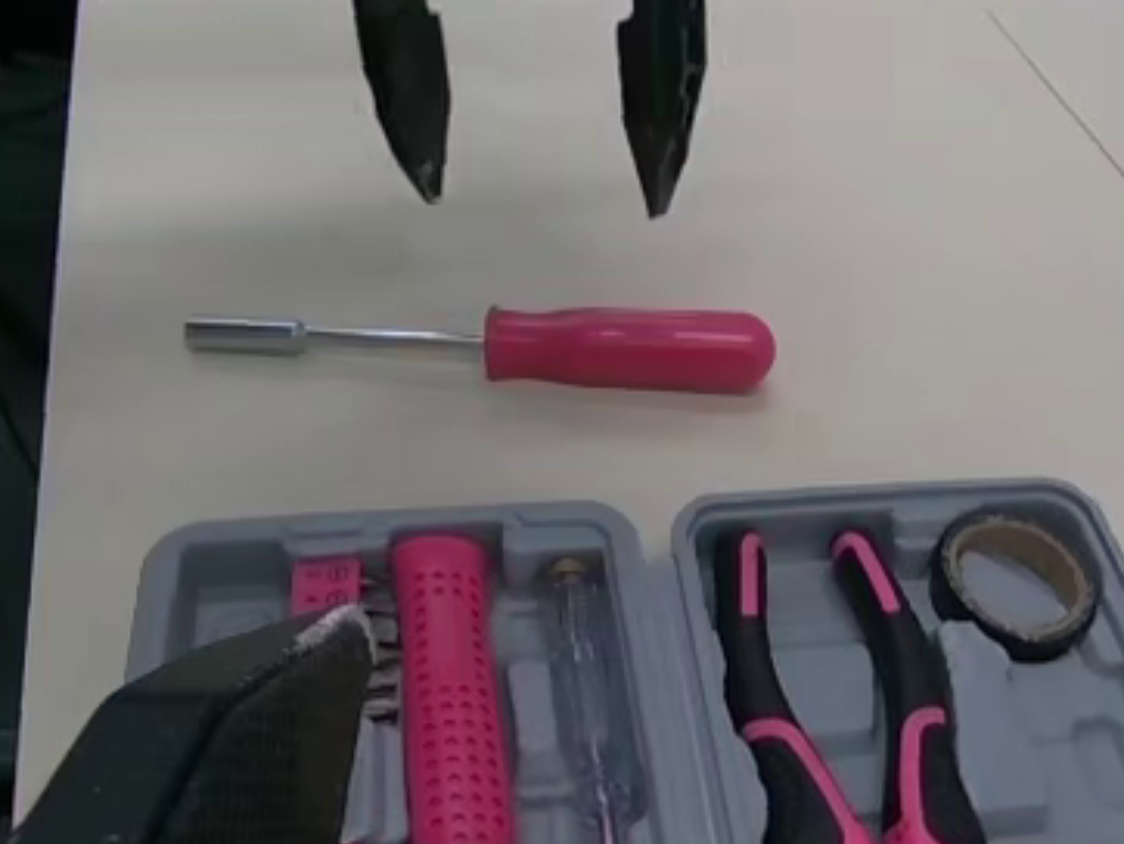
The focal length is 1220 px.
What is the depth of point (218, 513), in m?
0.322
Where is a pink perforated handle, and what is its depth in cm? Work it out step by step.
Pixel: (457, 755)
Edges: (404, 739), (500, 730)
Span in pixels = sqrt((500 - 404)^2 + (739 - 730)^2) = 96 px
Real span ≈ 2.1 cm
Depth = focal length * real span / span in pixels = 1220 * 2.1 / 96 = 26.7 cm
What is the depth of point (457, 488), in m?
0.333
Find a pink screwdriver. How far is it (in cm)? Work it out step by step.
Pixel: (712, 352)
Edges: (187, 336), (773, 353)
Span in pixels = sqrt((773 - 187)^2 + (353 - 336)^2) = 586 px
Real span ≈ 17.5 cm
Depth = focal length * real span / span in pixels = 1220 * 17.5 / 586 = 36.4 cm
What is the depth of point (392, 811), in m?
0.259
